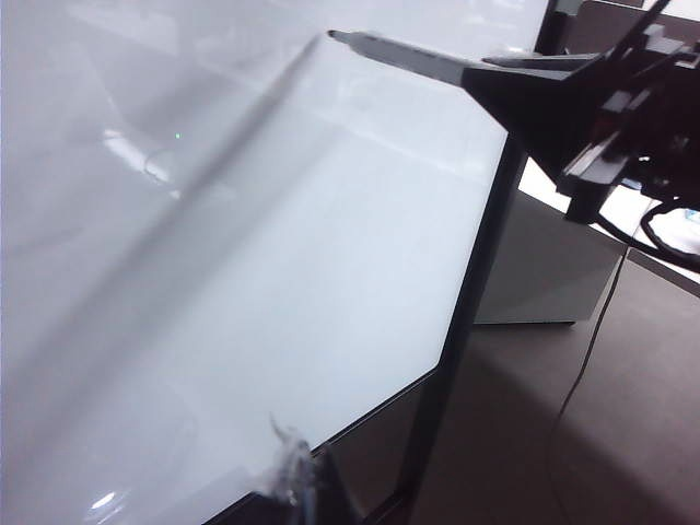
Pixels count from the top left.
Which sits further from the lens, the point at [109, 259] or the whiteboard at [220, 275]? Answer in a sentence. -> Of the whiteboard at [220, 275] and the point at [109, 259], the one sitting further away is the whiteboard at [220, 275].
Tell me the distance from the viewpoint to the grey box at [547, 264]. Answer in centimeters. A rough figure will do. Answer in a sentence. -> The estimated depth of the grey box at [547, 264] from the camera is 182 centimeters.
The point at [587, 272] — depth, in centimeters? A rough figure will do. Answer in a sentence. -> The camera is separated from the point at [587, 272] by 188 centimeters.
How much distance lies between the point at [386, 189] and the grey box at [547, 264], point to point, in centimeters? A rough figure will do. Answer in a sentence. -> In the real scene, the point at [386, 189] and the grey box at [547, 264] are separated by 152 centimeters, point to point.
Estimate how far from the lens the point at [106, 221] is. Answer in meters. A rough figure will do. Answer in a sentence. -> The point at [106, 221] appears at a camera distance of 0.29 meters.
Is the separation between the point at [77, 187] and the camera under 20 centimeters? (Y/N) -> N
